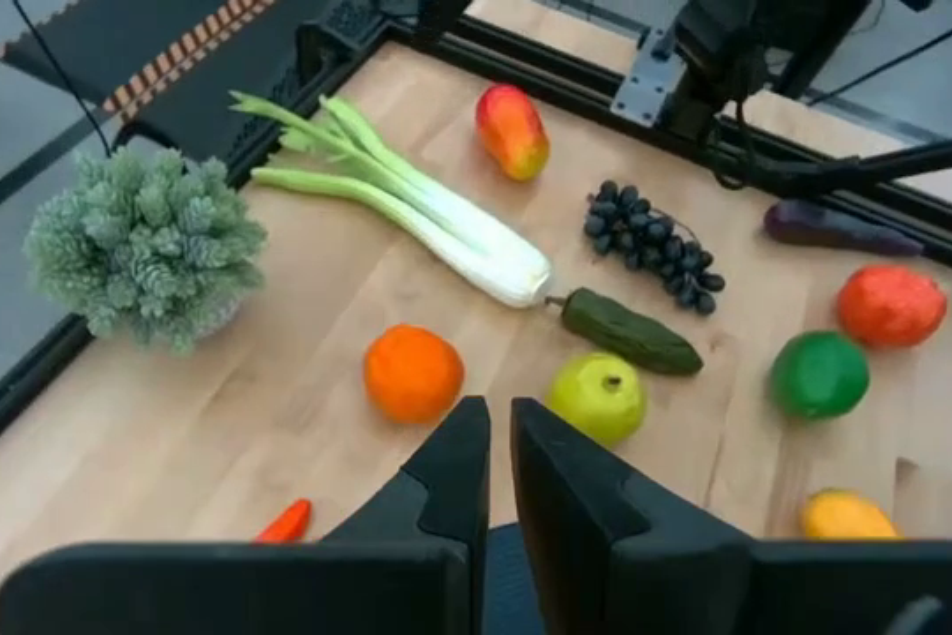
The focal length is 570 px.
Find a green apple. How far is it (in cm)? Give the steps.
Location: (598, 397)
Edges: (562, 369), (640, 421)
Apparent span = sqrt((640 - 562)^2 + (421 - 369)^2) = 94 px
Real span: about 6.6 cm
Distance = focal length * real span / apparent span = 570 * 6.6 / 94 = 40.0 cm
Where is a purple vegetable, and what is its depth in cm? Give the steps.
Location: (801, 223)
Edges: (764, 218), (904, 234)
Apparent span = sqrt((904 - 764)^2 + (234 - 218)^2) = 141 px
Real span: about 14.3 cm
Distance = focal length * real span / apparent span = 570 * 14.3 / 141 = 57.8 cm
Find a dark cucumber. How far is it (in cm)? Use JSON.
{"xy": [633, 336], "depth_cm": 47.8}
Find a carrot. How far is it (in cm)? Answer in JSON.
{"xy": [288, 521], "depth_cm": 39.2}
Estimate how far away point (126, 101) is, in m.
1.781
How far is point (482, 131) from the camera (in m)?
0.587
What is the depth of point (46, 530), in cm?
38.6
